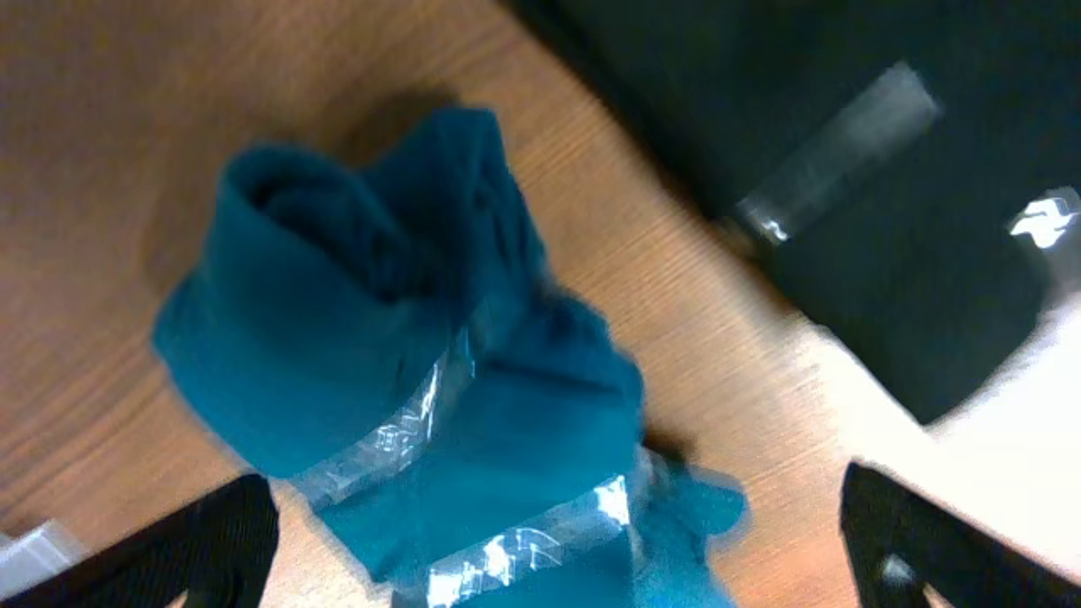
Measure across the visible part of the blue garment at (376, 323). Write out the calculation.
Actual span ~ 12.2 cm
Opposite edges: (276, 147), (496, 533)
Apparent span = sqrt((496 - 276)**2 + (533 - 147)**2) = 444 px
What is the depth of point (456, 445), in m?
0.153
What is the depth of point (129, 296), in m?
0.230
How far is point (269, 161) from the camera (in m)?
0.126
